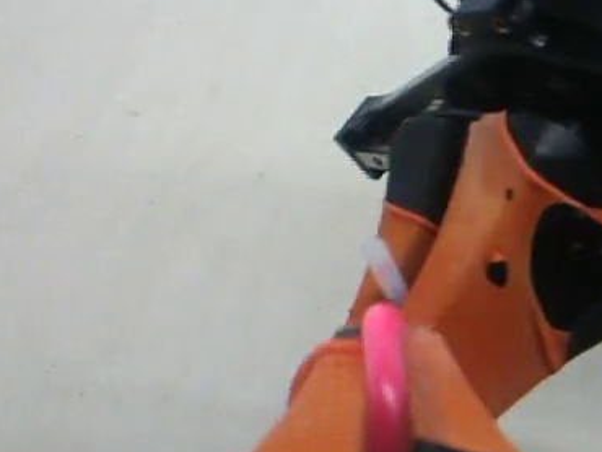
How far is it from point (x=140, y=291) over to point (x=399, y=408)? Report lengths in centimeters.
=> 35.8 centimeters
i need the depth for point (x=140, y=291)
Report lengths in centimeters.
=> 43.7 centimeters
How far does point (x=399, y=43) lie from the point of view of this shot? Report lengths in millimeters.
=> 552 millimeters
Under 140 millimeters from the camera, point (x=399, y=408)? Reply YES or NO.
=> YES
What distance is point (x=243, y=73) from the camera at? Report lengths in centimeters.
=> 54.3 centimeters
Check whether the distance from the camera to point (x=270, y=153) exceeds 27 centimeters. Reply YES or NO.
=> YES
